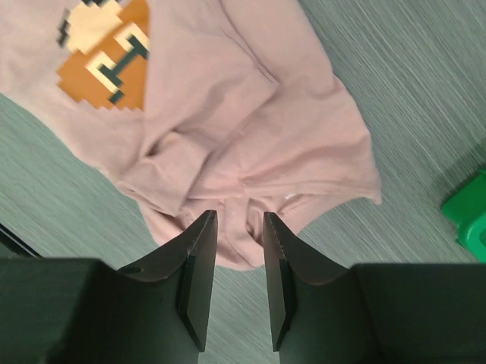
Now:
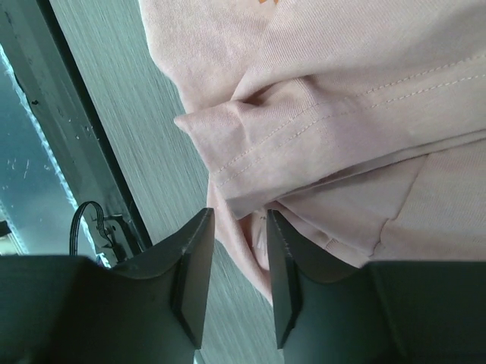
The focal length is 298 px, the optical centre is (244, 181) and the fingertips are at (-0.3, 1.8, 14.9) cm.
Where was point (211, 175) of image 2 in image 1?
[150, 198]
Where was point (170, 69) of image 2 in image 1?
[96, 160]
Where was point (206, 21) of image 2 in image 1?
[107, 129]
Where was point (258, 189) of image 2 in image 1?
[177, 190]
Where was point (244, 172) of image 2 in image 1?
[166, 188]
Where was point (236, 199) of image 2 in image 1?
[169, 204]
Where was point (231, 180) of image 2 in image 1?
[161, 196]
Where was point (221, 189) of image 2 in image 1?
[159, 202]
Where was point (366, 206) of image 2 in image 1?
[227, 172]
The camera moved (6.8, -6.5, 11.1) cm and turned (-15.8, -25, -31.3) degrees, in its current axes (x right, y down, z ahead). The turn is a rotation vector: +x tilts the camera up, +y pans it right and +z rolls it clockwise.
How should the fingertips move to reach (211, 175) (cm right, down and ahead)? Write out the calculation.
In image 1: (150, 198)
Lens distortion: small
Without the rotation = (150, 198) rotated by (15.8, 25, 31.3) degrees = (304, 102)
Shift in x = 304 - 211 = 93 px
Pixels from centre = 304 - 244 = 60 px
Depth = (focal length * move right - pixels from centre * move ahead) / shift = (298 * 6.8 - 60 * 11.1) / 93 = (2026.4 - 666) / 93 = 1360.4 / 93 = 14.6 cm
Right of the camera = (x - centre x) * depth / focal length = (211 - 244) * 14.6 / 298 = -1.6 cm
Down from the camera = (y - centre y) * depth / focal length = (175 - 181) * 14.6 / 298 = -0.3 cm
From the fingertips = (right, down, depth) - fingertips = (-1.6, -0.3, 14.6) - (-0.3, 1.8, 14.9) = (-1.3, -2.1, -0.3) cm
If I closed now, would that point be between the fingertips? maybe
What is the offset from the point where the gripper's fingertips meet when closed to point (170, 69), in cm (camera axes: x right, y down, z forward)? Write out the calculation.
In image 1: (96, 160)
Lens distortion: small
Without the rotation = (96, 160) rotated by (15.8, 25, 31.3) degrees = (279, 42)
Shift in x = 279 - 170 = 109 px
Pixels from centre = 279 - 244 = 35 px
Depth = (focal length * move right - pixels from centre * move ahead) / shift = (298 * 6.8 - 35 * 11.1) / 109 = (2026.4 - 388.5) / 109 = 1637.9 / 109 = 15.0 cm
Right of the camera = (x - centre x) * depth / focal length = (170 - 244) * 15.0 / 298 = -3.7 cm
Down from the camera = (y - centre y) * depth / focal length = (69 - 181) * 15.0 / 298 = -5.6 cm
From the fingertips = (right, down, depth) - fingertips = (-3.7, -5.6, 15.0) - (-0.3, 1.8, 14.9) = (-3.4, -7.4, 0.1) cm
If I closed now, would that point be between the fingertips? no
